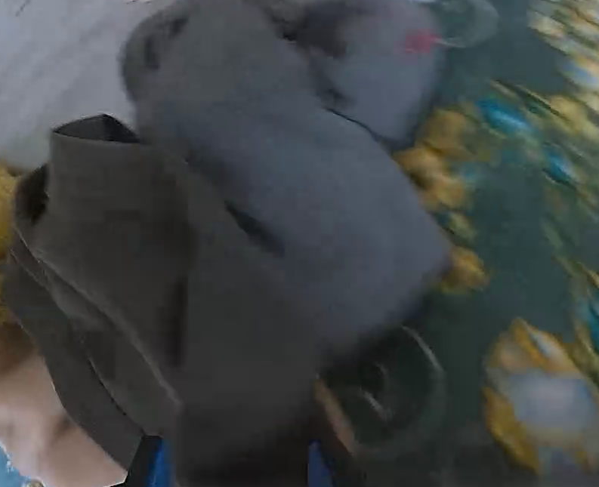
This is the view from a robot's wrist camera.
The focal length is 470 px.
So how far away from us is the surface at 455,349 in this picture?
About 252 mm.
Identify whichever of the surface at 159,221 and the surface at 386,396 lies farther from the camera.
The surface at 386,396 is more distant.
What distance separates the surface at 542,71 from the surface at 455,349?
Around 192 mm.
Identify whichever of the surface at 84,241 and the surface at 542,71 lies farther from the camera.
Probably the surface at 542,71.
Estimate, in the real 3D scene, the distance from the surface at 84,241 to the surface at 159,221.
About 37 mm, straight-line.
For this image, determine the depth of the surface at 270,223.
Maybe 224 mm.
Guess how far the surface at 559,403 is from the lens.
219 mm.
